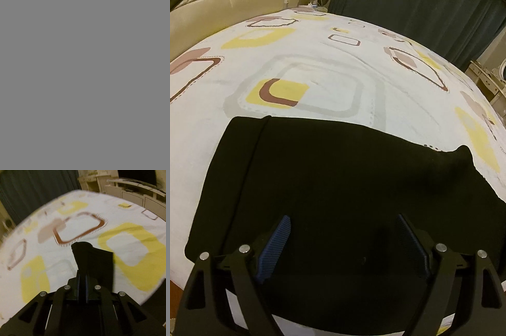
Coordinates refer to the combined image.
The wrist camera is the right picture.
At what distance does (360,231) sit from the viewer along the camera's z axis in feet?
0.381

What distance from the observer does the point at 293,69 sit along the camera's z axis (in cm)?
24.5

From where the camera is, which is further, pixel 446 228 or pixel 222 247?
pixel 446 228

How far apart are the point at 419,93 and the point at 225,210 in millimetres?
410

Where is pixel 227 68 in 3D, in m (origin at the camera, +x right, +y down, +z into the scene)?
(-0.240, -0.216, 0.224)

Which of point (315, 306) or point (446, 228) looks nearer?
point (315, 306)

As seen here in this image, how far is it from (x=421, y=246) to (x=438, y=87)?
51.5cm

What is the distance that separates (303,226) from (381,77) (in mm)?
328

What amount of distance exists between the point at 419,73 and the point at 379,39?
0.330 meters

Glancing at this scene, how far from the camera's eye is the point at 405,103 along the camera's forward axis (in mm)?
261

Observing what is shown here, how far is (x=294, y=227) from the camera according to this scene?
0.109 meters

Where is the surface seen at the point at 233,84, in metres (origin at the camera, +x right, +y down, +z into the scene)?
(-0.182, -0.147, 0.201)

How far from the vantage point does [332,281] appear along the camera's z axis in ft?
0.300

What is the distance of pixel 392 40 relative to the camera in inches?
23.74

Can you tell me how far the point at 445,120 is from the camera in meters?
0.282

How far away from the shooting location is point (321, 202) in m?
0.122

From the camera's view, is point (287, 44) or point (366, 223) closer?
point (366, 223)
